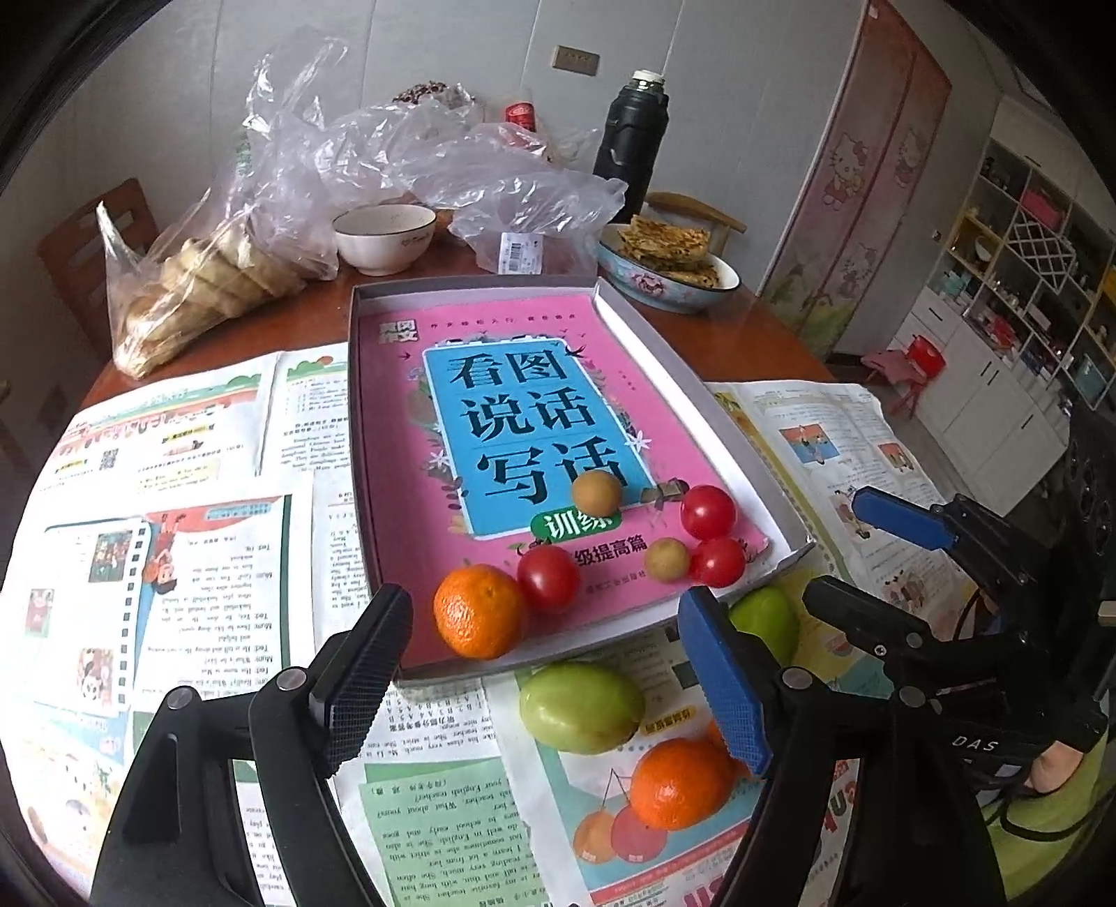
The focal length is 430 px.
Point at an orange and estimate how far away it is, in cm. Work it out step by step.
Location: (478, 603)
Edges: (434, 611), (526, 611)
Size in the image = 526 - 434 = 92 px
Real size ≈ 3.6 cm
Distance = focal length × real size / size in the image = 430 × 3.6 / 92 = 16.8 cm
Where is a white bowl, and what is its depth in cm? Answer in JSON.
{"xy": [381, 241], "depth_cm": 34.7}
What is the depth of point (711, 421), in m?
0.284
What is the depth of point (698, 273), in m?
0.449
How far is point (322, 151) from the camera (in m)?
0.271
